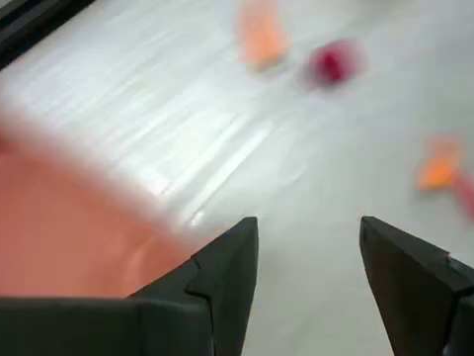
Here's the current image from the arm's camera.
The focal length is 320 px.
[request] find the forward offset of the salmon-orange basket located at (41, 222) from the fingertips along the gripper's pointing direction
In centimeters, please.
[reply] Around 9.5 centimeters to go.
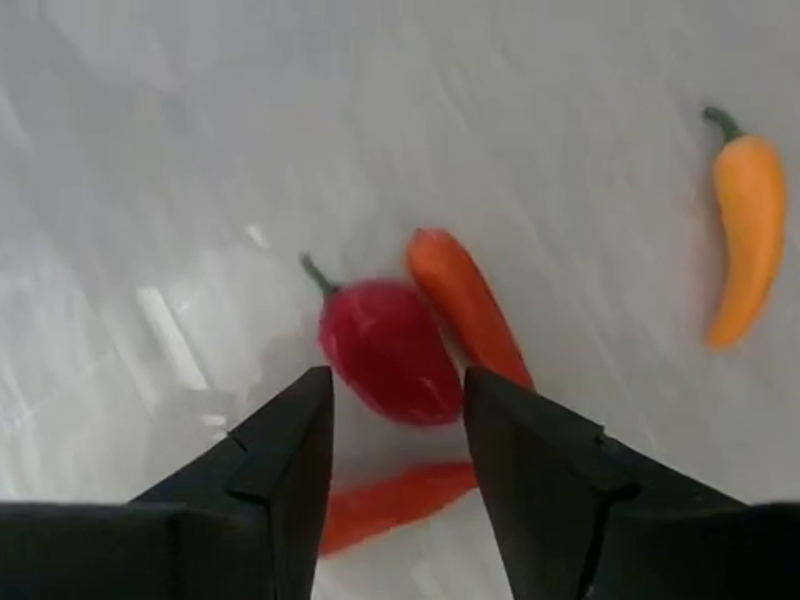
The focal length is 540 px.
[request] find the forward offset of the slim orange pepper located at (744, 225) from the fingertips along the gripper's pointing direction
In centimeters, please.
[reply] Around 3.2 centimeters to go.
